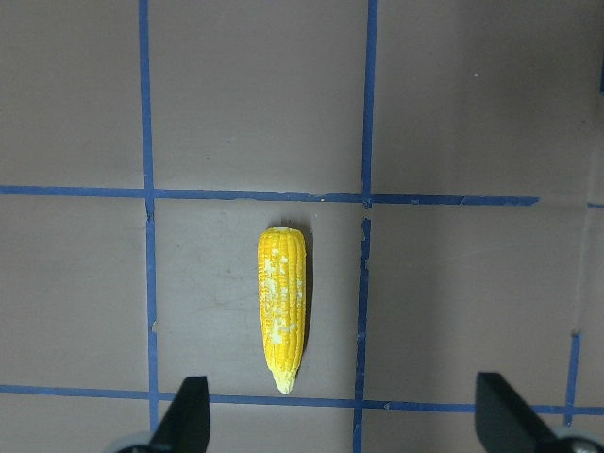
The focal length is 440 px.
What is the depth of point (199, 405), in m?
0.133
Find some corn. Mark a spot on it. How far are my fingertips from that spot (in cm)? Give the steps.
Where the fingertips would meet: at (338, 385), depth ≈ 16.0 cm
Corn: at (281, 252), depth ≈ 49.2 cm
Forward = object depth − fingertip depth = 49.2 − 16.0 = 33.2 cm
Right of the fingertips ≈ -3.8 cm
Down from the fingertips ≈ -3.0 cm
Straight-line distance = √(forward² + right² + down²) = √(33.2² + (-3.8)² + (-3.0)²) = 33.6 cm
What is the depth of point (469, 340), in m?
0.551
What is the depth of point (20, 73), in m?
0.524
